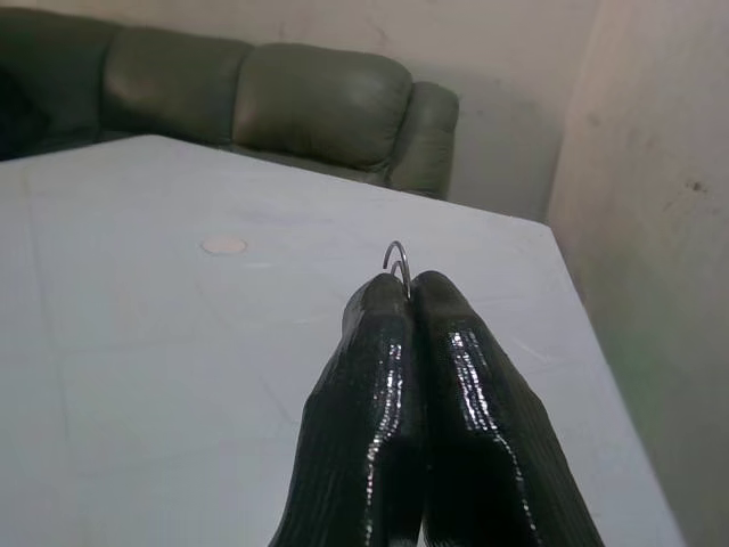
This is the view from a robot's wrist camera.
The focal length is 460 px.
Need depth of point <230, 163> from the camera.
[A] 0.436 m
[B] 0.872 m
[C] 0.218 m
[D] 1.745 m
B
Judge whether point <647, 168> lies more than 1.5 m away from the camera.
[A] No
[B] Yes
A
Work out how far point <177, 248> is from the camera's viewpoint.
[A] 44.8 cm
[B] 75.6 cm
A
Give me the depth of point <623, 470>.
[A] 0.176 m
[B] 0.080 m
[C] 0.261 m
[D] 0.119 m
C
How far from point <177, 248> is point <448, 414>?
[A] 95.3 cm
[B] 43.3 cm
B
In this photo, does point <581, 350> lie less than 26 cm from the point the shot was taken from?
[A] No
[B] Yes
A
